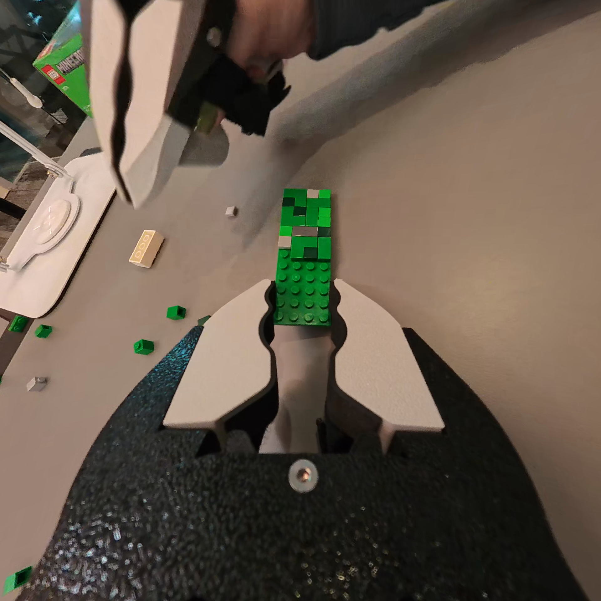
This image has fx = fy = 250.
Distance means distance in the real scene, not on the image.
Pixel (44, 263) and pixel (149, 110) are 0.287 m apart.
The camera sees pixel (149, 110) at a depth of 0.118 m.
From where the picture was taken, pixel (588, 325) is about 0.104 m away.
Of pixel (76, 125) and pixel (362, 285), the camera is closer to pixel (362, 285).
